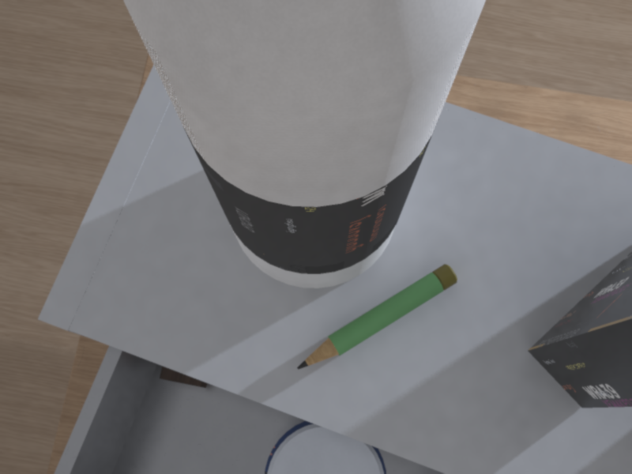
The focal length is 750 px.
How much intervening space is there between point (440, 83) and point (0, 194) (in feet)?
6.312

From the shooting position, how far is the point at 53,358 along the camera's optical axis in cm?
181.5

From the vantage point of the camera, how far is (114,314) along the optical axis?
1.255 feet

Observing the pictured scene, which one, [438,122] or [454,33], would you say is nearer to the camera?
[454,33]

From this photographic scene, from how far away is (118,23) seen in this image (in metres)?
2.021

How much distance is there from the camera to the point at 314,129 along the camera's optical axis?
0.171 metres

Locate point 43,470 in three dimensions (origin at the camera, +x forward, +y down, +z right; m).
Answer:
(1.755, 0.547, -0.638)

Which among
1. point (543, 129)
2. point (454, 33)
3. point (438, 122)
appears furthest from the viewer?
point (543, 129)

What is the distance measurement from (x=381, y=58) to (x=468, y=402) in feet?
0.841

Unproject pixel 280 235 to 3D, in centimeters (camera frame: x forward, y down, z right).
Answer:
(27.8, 0.0, -1.3)

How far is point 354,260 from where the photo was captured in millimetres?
335

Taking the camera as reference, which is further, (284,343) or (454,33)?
(284,343)

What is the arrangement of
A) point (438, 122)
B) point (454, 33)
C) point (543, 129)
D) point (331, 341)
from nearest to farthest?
1. point (454, 33)
2. point (331, 341)
3. point (438, 122)
4. point (543, 129)

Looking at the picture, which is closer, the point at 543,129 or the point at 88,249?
the point at 88,249

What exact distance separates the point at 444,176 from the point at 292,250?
0.430ft

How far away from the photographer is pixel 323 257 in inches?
12.20

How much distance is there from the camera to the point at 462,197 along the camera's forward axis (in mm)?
396

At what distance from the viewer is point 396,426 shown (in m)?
0.369

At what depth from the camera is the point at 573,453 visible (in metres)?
0.365

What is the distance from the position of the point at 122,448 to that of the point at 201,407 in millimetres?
58

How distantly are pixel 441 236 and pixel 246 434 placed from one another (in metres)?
0.205

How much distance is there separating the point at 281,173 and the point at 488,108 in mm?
868

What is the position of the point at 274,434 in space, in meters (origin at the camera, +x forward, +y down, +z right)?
(0.500, 0.132, -0.028)
